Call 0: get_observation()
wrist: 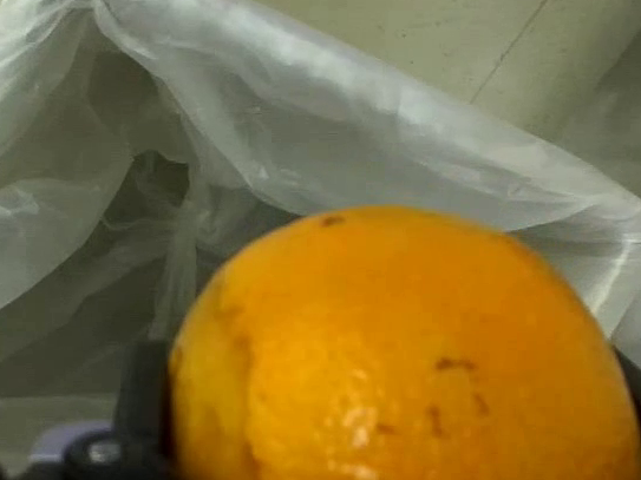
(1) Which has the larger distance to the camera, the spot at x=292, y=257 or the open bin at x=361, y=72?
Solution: the open bin at x=361, y=72
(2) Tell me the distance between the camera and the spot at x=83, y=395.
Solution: roughly 77.3 centimetres
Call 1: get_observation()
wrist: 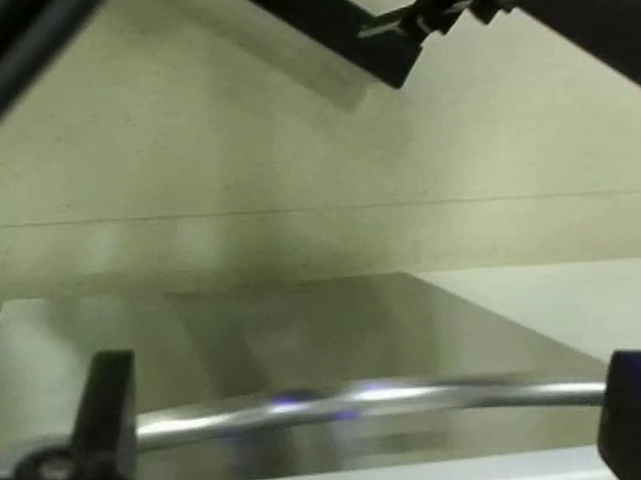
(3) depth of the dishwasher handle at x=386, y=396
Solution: roughly 59.7 centimetres
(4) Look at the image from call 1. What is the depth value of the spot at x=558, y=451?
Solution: roughly 59.4 centimetres
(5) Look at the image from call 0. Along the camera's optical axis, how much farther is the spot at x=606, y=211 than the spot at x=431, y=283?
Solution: roughly 40.8 centimetres
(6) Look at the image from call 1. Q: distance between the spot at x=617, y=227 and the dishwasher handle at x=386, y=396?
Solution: roughly 109.1 centimetres
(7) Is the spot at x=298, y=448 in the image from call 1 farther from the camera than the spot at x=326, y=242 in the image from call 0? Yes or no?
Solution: yes
